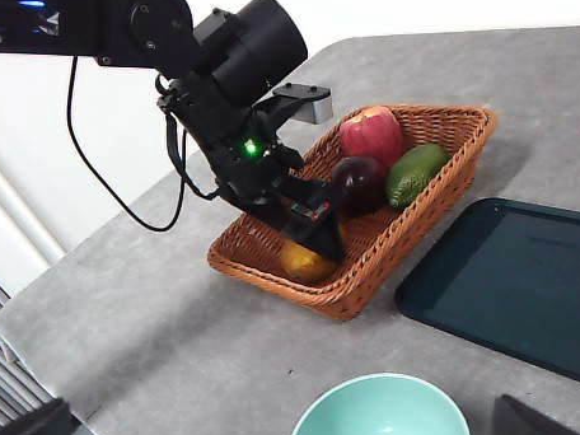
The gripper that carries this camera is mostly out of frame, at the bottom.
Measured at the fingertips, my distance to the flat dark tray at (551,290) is 16 inches.
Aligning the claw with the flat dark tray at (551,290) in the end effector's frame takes 9 inches to the right and 4 inches down.
